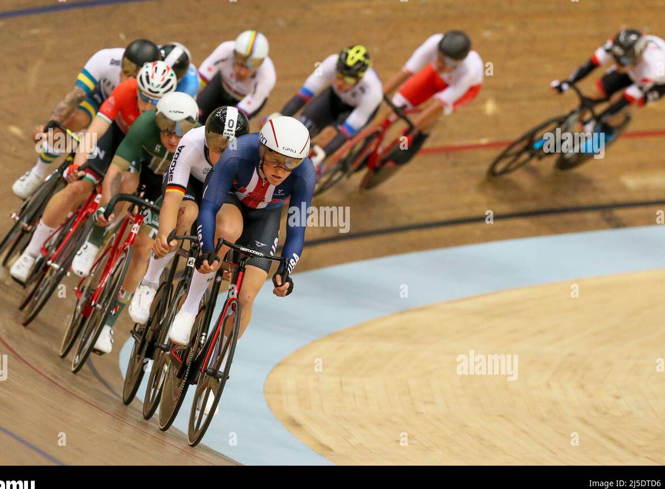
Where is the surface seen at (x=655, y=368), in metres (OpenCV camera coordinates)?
(1.78, 0.68, 11.23)

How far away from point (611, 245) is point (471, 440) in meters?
5.64

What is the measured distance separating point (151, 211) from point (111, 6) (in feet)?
26.5

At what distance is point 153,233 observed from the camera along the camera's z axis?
9057 mm

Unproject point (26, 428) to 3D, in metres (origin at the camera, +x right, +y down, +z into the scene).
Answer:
(-1.04, 0.62, 6.91)

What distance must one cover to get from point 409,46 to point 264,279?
32.2ft

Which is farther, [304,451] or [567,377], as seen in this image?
[567,377]

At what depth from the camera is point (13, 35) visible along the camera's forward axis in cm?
1546

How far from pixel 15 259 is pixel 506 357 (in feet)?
9.14

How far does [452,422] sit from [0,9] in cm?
731

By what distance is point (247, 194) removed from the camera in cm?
822

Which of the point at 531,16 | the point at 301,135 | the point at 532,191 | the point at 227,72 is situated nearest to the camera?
the point at 301,135

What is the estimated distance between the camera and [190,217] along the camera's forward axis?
350 inches

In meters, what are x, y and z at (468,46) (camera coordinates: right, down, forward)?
(0.92, -1.34, 13.82)

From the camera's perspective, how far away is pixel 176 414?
864 cm

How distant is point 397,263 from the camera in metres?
13.8

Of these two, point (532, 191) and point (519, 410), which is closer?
point (519, 410)

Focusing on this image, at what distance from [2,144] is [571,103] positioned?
611cm

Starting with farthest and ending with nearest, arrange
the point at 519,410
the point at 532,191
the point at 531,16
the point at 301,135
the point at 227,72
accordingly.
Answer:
the point at 531,16 → the point at 532,191 → the point at 227,72 → the point at 519,410 → the point at 301,135

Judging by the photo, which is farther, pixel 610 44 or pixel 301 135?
pixel 610 44

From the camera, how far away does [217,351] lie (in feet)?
26.5

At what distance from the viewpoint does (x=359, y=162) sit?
14.6 metres

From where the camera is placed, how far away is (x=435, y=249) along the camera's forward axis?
14286 millimetres
